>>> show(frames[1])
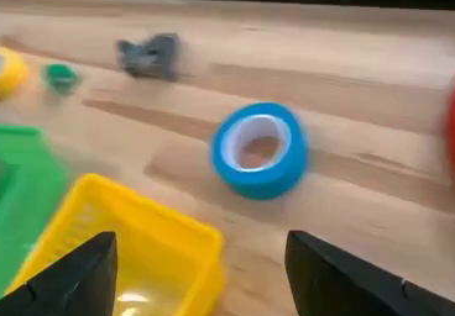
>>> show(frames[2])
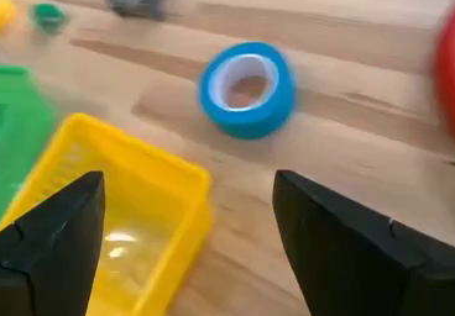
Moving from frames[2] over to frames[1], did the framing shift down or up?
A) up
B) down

A

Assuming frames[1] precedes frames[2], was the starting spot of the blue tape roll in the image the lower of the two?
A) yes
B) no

A

